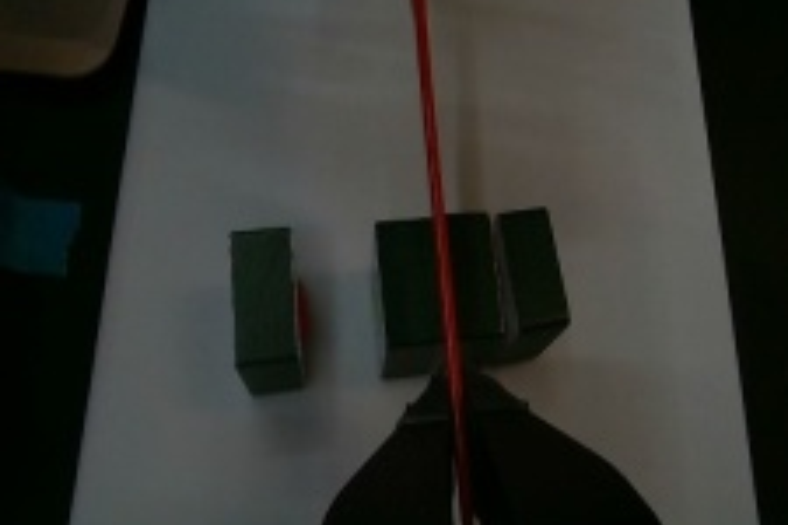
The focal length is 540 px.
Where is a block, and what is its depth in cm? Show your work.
Pixel: (264, 288)
Edges: (236, 313), (296, 309)
Size in pixels = sqrt((296 - 236)**2 + (313 - 309)**2) = 60 px
Actual size ~ 1.8 cm
Depth = focal length * actual size / size in pixels = 540 * 1.8 / 60 = 16.2 cm
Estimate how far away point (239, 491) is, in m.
0.185
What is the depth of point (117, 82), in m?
0.221
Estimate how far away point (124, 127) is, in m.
0.216
